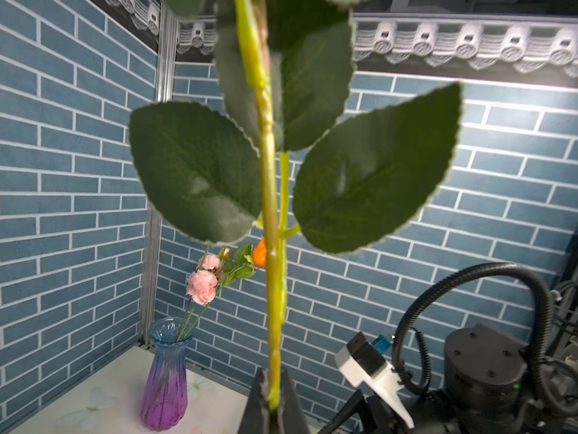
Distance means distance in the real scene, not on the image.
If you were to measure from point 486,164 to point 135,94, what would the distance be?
0.851 metres

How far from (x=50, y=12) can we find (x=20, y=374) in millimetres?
680

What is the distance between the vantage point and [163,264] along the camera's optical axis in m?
0.780

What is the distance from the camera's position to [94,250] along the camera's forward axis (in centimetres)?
58.6

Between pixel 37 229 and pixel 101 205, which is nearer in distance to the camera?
pixel 37 229

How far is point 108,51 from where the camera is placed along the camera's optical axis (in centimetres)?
55.2

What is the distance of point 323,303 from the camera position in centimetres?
65.9

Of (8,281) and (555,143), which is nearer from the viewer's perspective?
(8,281)

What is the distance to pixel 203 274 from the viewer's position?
53.6 cm

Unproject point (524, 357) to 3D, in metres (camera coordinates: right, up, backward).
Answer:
(0.210, -0.118, -0.226)

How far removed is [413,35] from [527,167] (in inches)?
13.70

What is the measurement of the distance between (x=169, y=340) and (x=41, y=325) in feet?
0.940

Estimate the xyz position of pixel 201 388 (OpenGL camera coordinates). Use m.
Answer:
(-0.251, -0.458, -0.643)

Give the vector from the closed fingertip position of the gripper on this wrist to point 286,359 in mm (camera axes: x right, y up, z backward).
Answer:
(-2, -340, -606)

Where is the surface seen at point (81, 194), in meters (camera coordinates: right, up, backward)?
(-0.487, 0.049, -0.537)

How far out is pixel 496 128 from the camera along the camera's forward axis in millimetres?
555

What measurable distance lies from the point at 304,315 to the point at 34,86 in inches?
29.36

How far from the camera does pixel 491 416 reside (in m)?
0.213

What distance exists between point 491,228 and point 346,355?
49.3 cm

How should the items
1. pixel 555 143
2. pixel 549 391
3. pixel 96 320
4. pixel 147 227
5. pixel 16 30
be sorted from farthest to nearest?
pixel 147 227, pixel 96 320, pixel 555 143, pixel 16 30, pixel 549 391

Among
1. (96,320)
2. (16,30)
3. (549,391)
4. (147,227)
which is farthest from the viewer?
(147,227)

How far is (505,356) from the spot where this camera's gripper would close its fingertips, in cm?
26.1

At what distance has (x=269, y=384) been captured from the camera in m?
0.077

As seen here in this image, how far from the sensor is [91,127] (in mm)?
538

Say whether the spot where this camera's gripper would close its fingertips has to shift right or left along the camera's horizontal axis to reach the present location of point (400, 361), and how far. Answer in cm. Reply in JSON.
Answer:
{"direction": "right", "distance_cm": 13.2}

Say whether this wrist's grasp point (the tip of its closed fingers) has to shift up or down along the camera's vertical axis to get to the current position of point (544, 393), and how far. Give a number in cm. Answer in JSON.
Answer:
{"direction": "down", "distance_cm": 7.7}

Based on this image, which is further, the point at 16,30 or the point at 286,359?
the point at 286,359
